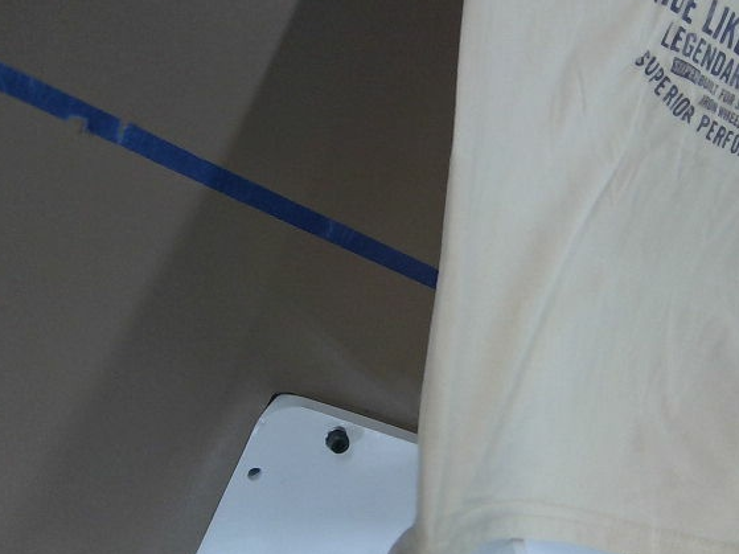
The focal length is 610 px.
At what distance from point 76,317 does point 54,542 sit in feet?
0.375

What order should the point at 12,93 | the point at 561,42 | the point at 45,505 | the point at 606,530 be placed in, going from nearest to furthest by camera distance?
the point at 12,93, the point at 561,42, the point at 45,505, the point at 606,530

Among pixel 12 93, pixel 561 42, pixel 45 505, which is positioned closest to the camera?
pixel 12 93

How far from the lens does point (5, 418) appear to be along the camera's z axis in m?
0.272

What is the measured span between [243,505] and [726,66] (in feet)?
1.077

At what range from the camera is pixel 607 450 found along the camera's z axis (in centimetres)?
32.3

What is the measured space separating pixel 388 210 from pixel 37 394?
18.0 centimetres

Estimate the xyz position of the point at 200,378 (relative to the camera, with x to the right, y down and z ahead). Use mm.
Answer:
(-81, 48, 292)

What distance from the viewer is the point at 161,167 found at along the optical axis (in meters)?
0.263

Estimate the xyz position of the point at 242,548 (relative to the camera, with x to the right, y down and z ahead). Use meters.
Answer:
(-0.066, 0.140, 0.317)

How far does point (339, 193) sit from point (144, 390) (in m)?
0.129

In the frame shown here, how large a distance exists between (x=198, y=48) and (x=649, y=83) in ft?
0.687

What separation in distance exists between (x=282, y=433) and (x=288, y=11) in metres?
0.196

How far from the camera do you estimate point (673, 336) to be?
0.338 metres

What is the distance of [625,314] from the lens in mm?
318

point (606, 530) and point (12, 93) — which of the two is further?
point (606, 530)

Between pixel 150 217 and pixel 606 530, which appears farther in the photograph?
pixel 606 530

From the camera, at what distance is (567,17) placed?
267 mm

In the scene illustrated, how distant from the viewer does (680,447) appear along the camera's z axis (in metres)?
0.348

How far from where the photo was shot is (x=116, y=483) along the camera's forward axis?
0.965ft

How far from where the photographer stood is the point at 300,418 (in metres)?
0.306

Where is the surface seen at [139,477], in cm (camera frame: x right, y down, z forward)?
(-11.1, 9.7, 29.6)

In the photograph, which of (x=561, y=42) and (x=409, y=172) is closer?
(x=561, y=42)
